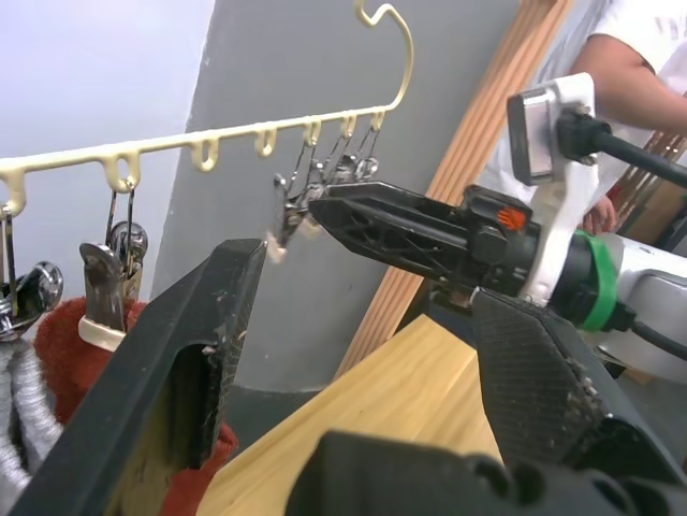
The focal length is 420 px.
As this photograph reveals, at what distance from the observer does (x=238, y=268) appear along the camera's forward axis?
78 millimetres

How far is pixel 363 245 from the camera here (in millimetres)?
172

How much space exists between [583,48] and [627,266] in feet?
2.347

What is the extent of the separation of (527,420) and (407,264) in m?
0.106

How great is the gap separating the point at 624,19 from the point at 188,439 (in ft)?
2.907

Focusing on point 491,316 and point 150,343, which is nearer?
point 150,343

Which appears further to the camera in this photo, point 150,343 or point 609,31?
point 609,31

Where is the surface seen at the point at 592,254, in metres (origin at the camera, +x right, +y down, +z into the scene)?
(0.107, -0.003, 0.179)

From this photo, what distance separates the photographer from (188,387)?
0.064 meters

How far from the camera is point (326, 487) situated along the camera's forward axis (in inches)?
1.59

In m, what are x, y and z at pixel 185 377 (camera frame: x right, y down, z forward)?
(-0.023, 0.017, 0.063)

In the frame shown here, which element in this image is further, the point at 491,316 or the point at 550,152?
the point at 550,152

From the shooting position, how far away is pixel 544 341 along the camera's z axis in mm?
74

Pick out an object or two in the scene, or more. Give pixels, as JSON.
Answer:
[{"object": "person", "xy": [633, 75]}]

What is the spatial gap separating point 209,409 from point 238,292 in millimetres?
19

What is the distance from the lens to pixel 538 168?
0.166 m

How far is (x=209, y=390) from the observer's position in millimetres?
66

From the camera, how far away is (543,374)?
0.238 feet
